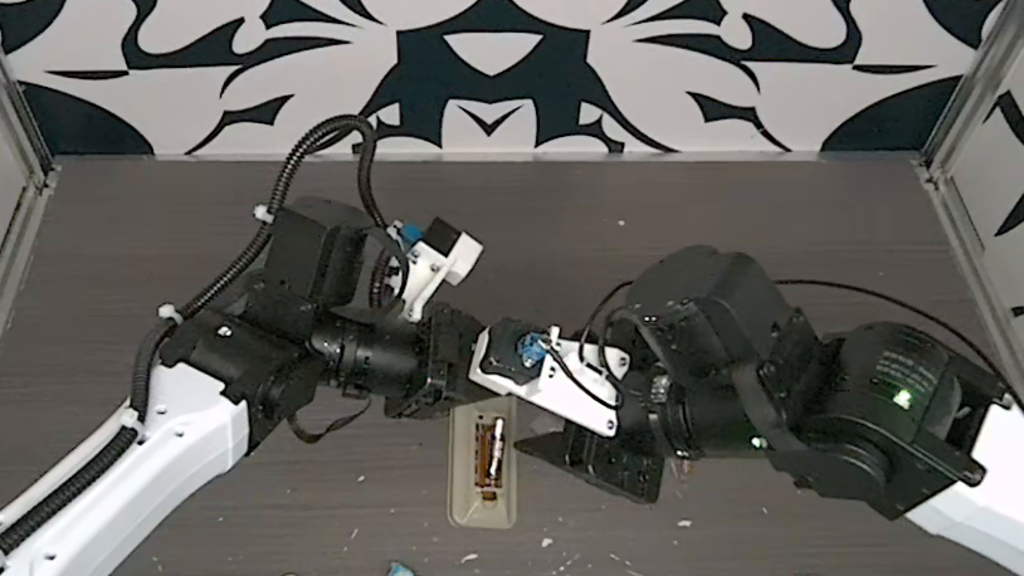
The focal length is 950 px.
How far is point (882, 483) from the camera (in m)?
0.435
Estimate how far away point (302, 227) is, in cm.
60.9
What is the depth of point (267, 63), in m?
1.169
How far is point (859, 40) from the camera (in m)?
1.144
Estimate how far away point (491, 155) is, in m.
1.260
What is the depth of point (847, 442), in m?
0.438
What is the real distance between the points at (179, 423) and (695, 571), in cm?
57.0
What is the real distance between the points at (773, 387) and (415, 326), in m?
0.284
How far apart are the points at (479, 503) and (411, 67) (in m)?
0.654
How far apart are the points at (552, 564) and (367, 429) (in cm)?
32.1
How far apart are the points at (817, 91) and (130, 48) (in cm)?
85.2
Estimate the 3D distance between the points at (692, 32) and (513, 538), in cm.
63.3
